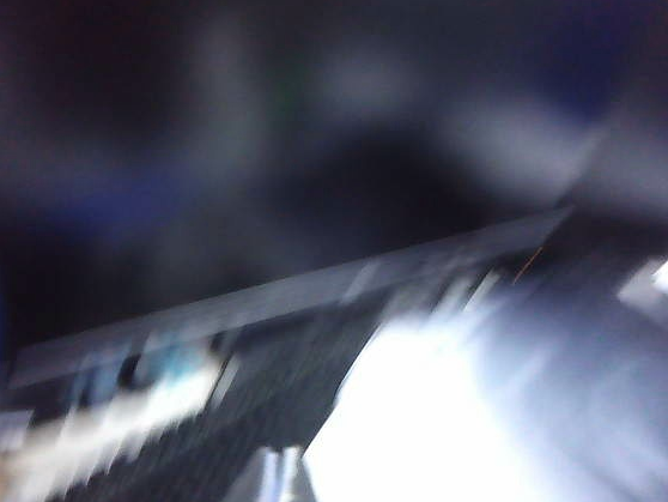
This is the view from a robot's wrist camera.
Comparing the spot at (105, 258) with the spot at (61, 43), the object at greater depth is the spot at (105, 258).
Comparing the spot at (359, 96) with the spot at (553, 342), the object at greater depth is the spot at (553, 342).
Comparing the spot at (576, 143) with the spot at (4, 412), the object at greater depth is the spot at (576, 143).
Seen from the camera, the spot at (365, 394) lies at a depth of 513 millimeters.
Taking depth into account, the spot at (105, 258) and the spot at (4, 412) are 135 millimeters apart.
A straight line from the spot at (576, 143) to the spot at (61, 43) would be 547 millimeters long.
